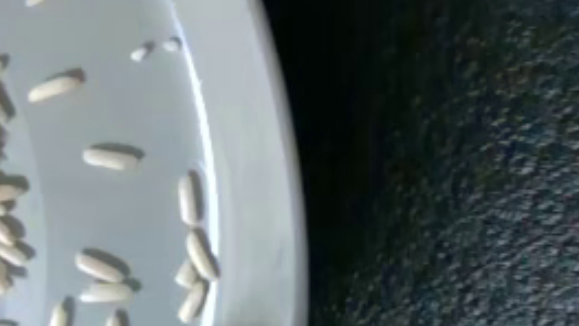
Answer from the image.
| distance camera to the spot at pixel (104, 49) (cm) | 8.2 |
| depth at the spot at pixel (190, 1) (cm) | 7.8 |
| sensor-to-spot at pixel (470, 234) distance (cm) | 8.8 |
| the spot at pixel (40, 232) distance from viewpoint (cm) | 8.9 |
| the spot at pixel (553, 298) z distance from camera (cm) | 8.9 |
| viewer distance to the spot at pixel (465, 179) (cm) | 8.7 |
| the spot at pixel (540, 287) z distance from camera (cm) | 8.9 |
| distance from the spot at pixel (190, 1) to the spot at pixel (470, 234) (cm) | 4.3 |
